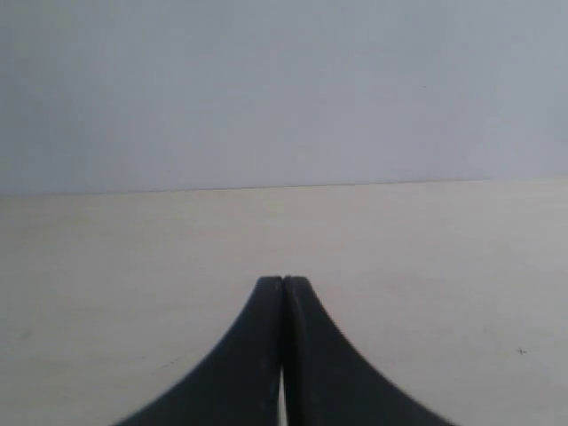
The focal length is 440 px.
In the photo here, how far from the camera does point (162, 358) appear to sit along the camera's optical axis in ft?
1.25

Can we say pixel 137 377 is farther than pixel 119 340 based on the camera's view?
No

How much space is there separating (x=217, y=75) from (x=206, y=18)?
0.08 meters

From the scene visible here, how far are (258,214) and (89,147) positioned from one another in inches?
10.46

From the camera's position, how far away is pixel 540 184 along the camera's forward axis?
794mm

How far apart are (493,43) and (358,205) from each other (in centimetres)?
31.6

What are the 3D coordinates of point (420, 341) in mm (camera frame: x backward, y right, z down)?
(-411, 129, 138)

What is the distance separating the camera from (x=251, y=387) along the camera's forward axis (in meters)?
0.07

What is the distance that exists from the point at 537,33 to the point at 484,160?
0.21 metres

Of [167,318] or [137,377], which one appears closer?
[137,377]

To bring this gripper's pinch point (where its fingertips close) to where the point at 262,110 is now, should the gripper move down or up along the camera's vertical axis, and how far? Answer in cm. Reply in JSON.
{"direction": "up", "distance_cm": 15.6}

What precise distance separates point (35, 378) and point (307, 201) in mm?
422

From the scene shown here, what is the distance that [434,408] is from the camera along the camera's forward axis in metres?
0.34

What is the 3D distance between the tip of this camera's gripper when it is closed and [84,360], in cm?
32.3

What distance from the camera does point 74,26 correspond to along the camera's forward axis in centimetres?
56.0

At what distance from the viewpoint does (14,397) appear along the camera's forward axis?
0.34 meters

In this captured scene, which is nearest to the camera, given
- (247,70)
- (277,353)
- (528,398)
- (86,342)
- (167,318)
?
(277,353)

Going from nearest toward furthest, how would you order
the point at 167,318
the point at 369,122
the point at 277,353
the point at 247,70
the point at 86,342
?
the point at 277,353 < the point at 86,342 < the point at 167,318 < the point at 247,70 < the point at 369,122

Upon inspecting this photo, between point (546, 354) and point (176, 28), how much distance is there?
0.56 m

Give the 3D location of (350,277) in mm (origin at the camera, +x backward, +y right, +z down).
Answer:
(-498, 77, 96)

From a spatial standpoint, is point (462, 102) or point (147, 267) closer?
point (147, 267)

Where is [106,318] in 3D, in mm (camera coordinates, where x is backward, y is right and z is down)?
(-422, -168, 120)

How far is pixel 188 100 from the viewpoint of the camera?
628mm

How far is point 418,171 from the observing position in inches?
29.66

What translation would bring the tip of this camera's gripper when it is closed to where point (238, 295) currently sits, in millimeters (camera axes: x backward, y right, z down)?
(-341, -48, 76)

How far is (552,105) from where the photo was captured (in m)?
0.73

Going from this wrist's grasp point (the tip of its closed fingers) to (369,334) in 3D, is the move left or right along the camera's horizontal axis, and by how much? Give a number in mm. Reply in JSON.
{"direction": "right", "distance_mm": 81}
